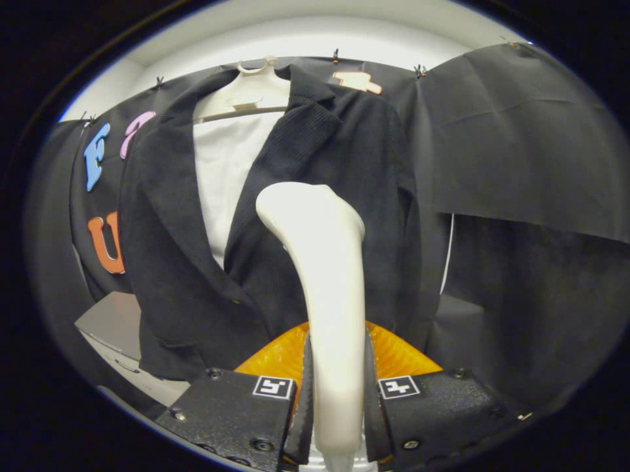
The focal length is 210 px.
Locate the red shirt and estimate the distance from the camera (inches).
I'd need a view that shows the red shirt, and this one doesn't.

